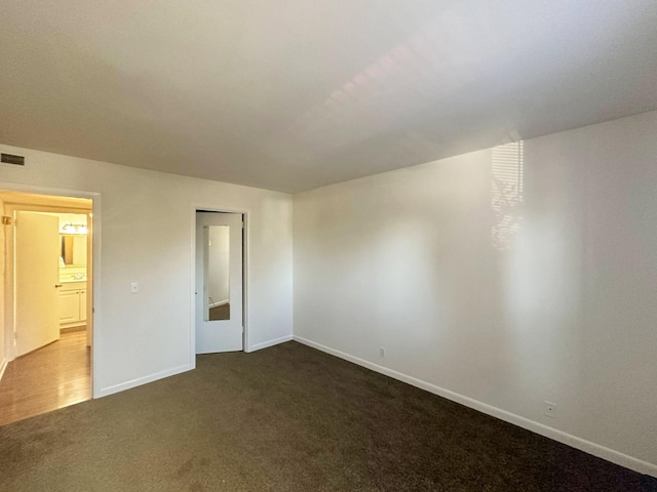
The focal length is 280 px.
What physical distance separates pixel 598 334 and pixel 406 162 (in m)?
2.31

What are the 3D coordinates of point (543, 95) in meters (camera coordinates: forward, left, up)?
(1.80, -1.40, 0.98)

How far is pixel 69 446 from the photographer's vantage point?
2.27 meters

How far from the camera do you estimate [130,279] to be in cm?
330

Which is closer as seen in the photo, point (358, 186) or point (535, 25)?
point (535, 25)

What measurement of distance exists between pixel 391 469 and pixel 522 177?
2682 mm

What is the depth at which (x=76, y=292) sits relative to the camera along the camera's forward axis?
19.0 ft

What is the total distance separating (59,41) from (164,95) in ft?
1.70

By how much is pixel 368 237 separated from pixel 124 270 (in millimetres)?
3022

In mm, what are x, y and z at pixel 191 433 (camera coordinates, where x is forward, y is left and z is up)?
(2428, 1200, -1640)

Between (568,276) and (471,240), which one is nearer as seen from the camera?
(568,276)

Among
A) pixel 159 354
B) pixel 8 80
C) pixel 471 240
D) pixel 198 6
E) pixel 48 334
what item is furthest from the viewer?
pixel 48 334

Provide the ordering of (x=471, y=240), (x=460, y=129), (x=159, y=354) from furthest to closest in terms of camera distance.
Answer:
1. (x=159, y=354)
2. (x=471, y=240)
3. (x=460, y=129)

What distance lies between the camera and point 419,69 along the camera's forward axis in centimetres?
153

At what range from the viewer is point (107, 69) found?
1516 mm

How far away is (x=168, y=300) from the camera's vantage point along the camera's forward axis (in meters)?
3.62

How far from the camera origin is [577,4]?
1.12 meters

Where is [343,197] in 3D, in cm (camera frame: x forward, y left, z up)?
(418, -22, 73)

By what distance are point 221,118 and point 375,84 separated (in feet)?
3.84

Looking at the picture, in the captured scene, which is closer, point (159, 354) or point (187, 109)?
point (187, 109)

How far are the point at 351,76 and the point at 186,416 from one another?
321cm

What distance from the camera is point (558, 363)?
2346 mm

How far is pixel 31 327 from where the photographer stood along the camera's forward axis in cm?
438
